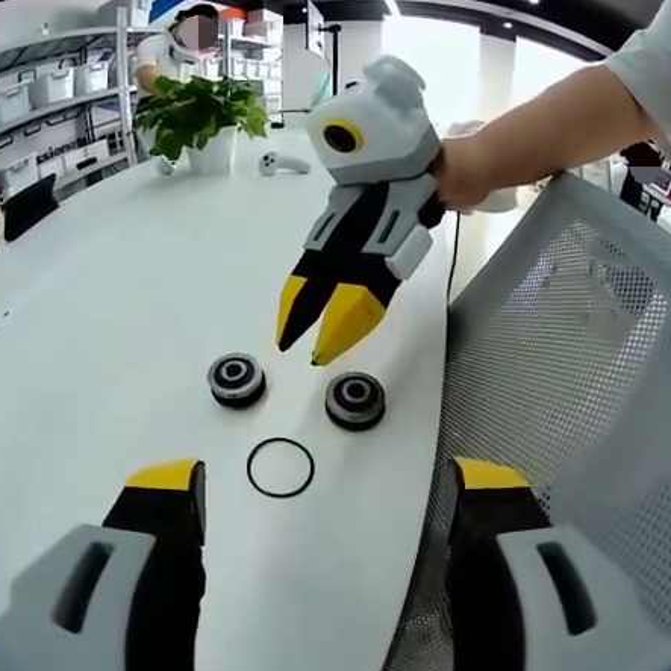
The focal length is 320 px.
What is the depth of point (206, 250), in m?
0.411
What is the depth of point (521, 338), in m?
0.230
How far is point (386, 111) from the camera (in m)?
0.156
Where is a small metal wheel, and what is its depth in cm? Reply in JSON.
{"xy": [355, 396], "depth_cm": 21.7}
